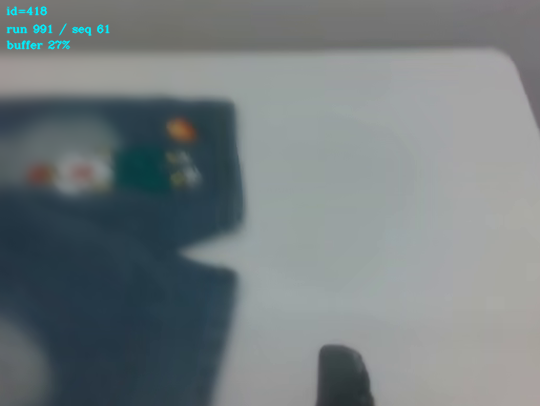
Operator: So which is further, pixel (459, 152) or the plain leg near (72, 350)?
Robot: pixel (459, 152)
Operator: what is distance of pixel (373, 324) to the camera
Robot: about 518 mm
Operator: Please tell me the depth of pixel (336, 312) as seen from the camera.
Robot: about 525 mm
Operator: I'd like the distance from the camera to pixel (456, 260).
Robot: about 560 mm
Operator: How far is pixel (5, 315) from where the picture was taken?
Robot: about 511 mm
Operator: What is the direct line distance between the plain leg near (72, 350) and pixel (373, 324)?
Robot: about 239 mm
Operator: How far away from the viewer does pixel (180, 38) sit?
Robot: about 820 mm
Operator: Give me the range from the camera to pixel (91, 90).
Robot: about 714 mm
